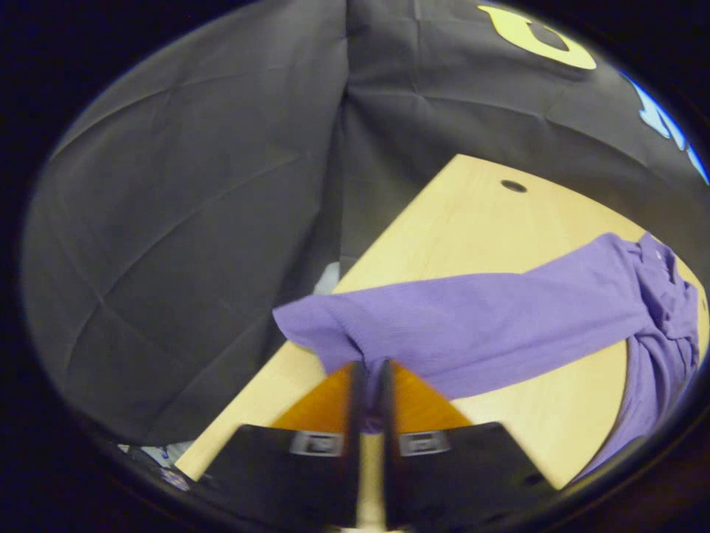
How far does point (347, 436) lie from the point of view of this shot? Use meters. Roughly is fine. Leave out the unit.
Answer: 0.07
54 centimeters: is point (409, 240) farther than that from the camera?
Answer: Nope.
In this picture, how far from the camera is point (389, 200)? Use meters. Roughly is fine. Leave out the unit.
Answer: 0.82
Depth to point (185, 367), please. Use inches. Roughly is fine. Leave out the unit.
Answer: 19
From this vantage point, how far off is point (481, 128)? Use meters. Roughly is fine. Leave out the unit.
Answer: 0.47
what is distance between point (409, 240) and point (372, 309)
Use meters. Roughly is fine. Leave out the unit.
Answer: 0.12
